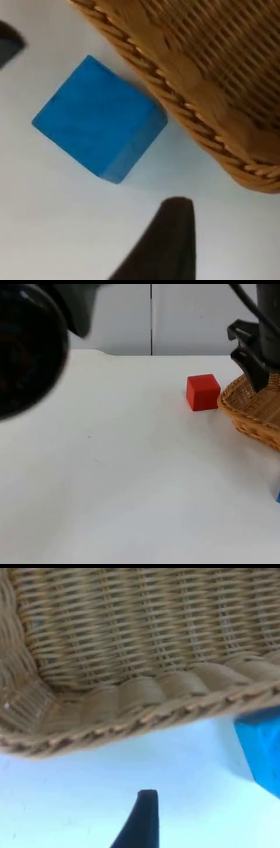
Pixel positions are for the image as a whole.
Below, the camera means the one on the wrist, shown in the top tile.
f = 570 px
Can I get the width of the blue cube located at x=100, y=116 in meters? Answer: 0.062 m.
